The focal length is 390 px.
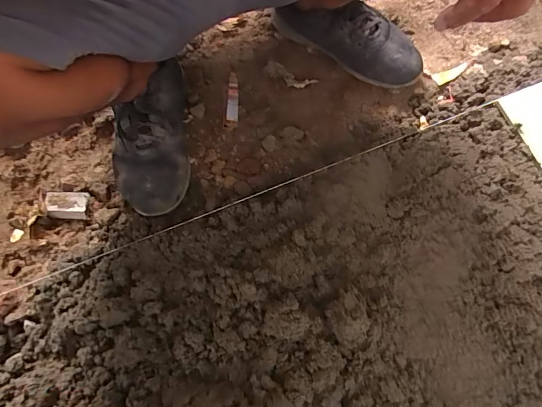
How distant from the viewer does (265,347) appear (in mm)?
453

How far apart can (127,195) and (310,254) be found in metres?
0.264

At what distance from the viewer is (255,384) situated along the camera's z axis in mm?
418

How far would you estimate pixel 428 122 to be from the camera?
1.908ft

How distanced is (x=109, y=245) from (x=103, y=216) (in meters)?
0.055

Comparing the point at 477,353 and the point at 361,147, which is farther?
the point at 361,147

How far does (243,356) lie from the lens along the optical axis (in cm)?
44.9

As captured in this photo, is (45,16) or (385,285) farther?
(385,285)

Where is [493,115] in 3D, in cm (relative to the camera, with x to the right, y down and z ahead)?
(31.0, -12.3, 53.5)

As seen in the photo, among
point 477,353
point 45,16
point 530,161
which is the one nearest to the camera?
point 45,16

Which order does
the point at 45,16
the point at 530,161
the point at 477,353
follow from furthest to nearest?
the point at 530,161, the point at 477,353, the point at 45,16

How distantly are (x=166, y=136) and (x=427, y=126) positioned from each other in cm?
38.1

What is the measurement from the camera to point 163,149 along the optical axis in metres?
0.542

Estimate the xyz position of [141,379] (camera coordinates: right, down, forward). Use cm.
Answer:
(-14.8, 20.1, 45.8)

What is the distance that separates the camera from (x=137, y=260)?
0.502 metres

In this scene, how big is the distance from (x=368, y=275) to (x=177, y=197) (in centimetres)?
27.6

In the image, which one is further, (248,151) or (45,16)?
(248,151)

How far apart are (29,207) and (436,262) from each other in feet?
1.891

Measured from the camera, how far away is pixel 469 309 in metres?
0.470

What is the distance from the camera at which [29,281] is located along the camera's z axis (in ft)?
1.812

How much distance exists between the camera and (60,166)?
0.600 m

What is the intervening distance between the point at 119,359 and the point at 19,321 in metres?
0.176

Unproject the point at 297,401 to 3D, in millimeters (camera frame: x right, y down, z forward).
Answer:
(28, 207, 415)
